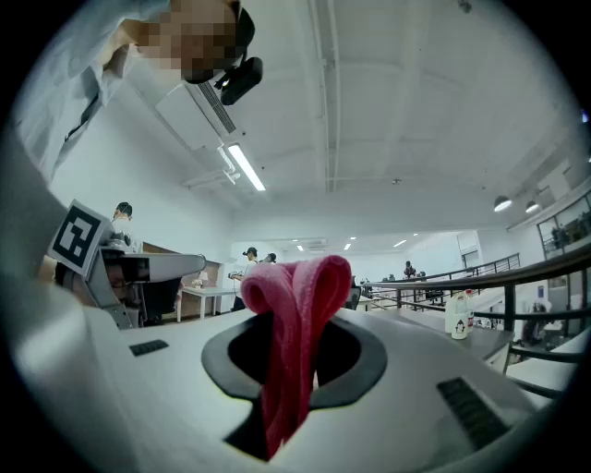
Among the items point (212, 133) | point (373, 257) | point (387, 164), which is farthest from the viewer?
point (373, 257)

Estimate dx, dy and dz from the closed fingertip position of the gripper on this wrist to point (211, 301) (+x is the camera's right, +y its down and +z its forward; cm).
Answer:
(-228.0, 176.4, 304.7)

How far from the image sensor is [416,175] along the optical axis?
2777mm

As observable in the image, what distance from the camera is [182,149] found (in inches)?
82.23

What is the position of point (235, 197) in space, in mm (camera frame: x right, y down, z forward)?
(-1680, -1000, 3598)

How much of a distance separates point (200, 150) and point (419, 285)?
156.70 inches

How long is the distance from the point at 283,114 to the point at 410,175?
3.371m

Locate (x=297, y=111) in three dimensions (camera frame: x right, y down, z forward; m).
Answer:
(0.014, -1.895, 1.753)

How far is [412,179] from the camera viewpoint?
117.91 inches

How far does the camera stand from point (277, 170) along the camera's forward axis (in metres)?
2.986

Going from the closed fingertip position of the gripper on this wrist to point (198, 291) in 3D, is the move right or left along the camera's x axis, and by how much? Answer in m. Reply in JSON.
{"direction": "left", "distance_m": 1.789}

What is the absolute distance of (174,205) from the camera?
2.204 meters

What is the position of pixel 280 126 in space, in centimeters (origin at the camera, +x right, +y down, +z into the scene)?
(-27.8, -179.8, 198.7)

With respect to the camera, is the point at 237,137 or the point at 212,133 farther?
the point at 237,137

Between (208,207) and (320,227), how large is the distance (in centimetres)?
287.8

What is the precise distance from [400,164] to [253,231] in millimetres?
4160

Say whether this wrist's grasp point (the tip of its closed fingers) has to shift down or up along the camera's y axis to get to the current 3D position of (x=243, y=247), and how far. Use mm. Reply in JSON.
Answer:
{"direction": "down", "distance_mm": 397}

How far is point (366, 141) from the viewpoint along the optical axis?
2277 mm

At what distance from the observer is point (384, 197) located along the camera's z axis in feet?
10.822

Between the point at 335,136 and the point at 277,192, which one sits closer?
the point at 335,136

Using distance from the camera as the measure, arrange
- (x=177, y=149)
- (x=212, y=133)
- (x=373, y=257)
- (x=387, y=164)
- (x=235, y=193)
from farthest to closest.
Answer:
(x=373, y=257), (x=235, y=193), (x=387, y=164), (x=177, y=149), (x=212, y=133)

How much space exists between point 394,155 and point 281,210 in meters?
3.110

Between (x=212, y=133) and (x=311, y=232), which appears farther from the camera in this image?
(x=311, y=232)

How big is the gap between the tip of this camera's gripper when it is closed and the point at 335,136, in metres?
2.830

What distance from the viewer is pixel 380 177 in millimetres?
2988

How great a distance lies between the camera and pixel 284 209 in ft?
12.456

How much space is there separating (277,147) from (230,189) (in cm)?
167.4
